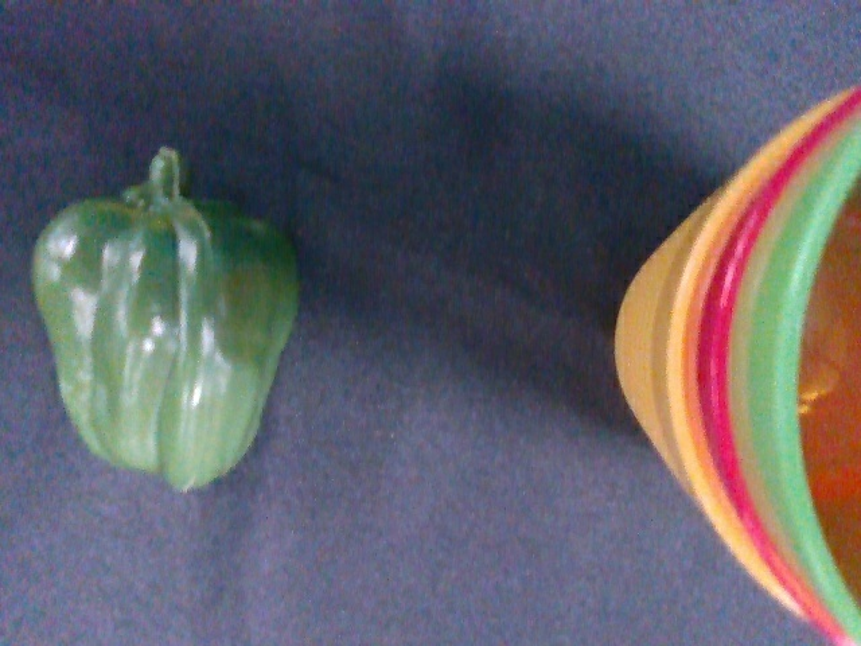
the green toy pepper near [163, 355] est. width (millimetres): 52
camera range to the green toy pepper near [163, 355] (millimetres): 149
